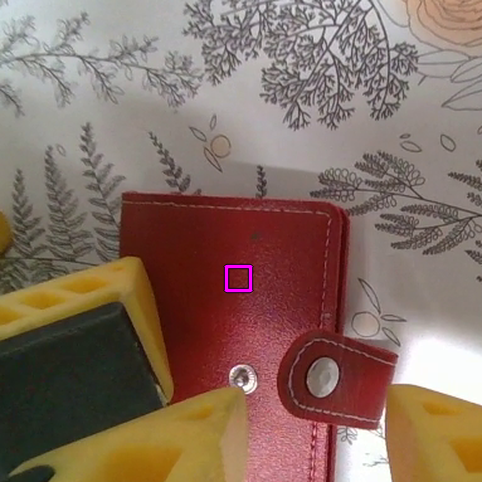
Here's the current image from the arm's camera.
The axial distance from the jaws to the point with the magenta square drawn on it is 5.1 cm.
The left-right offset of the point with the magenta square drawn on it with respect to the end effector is 2.1 cm left.
